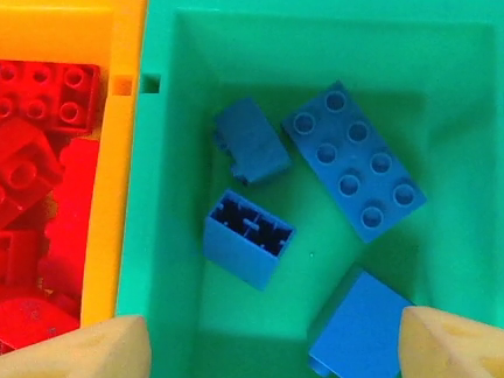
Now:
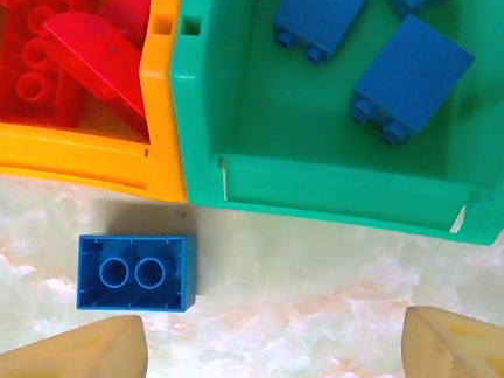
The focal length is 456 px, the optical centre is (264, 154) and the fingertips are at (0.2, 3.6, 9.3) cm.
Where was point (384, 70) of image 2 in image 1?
[336, 336]
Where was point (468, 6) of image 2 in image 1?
[426, 227]
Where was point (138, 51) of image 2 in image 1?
[77, 324]
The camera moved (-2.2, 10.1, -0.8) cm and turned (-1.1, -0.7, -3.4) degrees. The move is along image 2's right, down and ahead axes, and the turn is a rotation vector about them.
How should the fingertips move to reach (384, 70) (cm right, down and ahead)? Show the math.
In image 1: (336, 336)
Lens distortion: small
With the camera's turn undone = (336, 336) rotated by (1.1, 0.7, 3.4) degrees = (331, 330)
Disparity in y = 330 − 70 = 260 px
Pixels from centre = 330 − 154 = 176 px
Depth = (focal length × move down − pixels from centre × move ahead) ÷ disparity = (456 × 10.1 − 176 × (-0.8)) ÷ 260 = (4605.6 − (-140.8)) ÷ 260 = 4746.4 ÷ 260 = 18.3 cm
Right of the camera = (x − centre x) × depth ÷ focal length = (384 − 264) × 18.3 ÷ 456 = 4.8 cm
Down from the camera = (y − centre y) × depth ÷ focal length = (70 − 154) × 18.3 ÷ 456 = -3.4 cm
From the fingertips = (right, down, depth) − fingertips = (4.8, -3.4, 18.3) − (0.2, 3.6, 9.3) = (4.6, -7.0, 9.0) cm
Would closing now pinch that exact spot? no
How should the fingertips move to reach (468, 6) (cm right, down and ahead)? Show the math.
In image 1: (426, 227)
Lens distortion: small
With the camera's turn undone = (426, 227) rotated by (1.1, 0.7, 3.4) degrees = (427, 228)
Disparity in y = 228 − 6 = 222 px
Pixels from centre = 228 − 154 = 74 px
Depth = (focal length × move down − pixels from centre × move ahead) ÷ disparity = (456 × 10.1 − 74 × (-0.8)) ÷ 222 = (4605.6 − (-59.2)) ÷ 222 = 4664.8 ÷ 222 = 21.0 cm
Right of the camera = (x − centre x) × depth ÷ focal length = (468 − 264) × 21.0 ÷ 456 = 9.4 cm
Down from the camera = (y − centre y) × depth ÷ focal length = (6 − 154) × 21.0 ÷ 456 = -6.8 cm
From the fingertips = (right, down, depth) − fingertips = (9.4, -6.8, 21.0) − (0.2, 3.6, 9.3) = (9.2, -10.4, 11.7) cm
Would closing now pinch that exact spot? no
